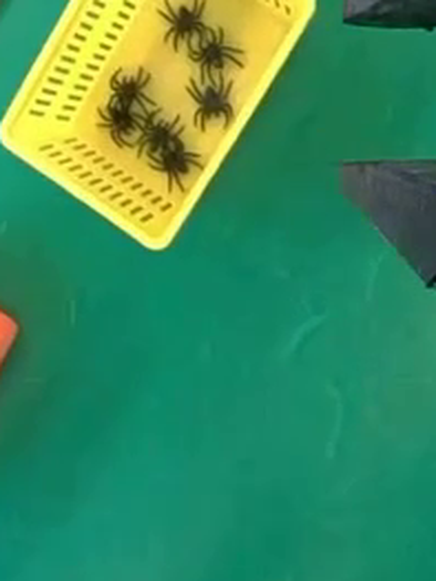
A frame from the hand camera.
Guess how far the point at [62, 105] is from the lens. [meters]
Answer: Approximately 0.410 meters.
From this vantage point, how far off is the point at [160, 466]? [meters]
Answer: Approximately 0.463 meters.
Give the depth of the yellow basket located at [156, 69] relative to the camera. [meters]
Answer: Approximately 0.409 meters.
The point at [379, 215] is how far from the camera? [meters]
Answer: Approximately 0.090 meters.
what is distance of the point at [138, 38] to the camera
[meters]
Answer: Approximately 0.407 meters.
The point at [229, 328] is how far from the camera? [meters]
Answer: Approximately 0.434 meters.
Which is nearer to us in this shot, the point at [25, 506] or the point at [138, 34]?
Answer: The point at [138, 34].
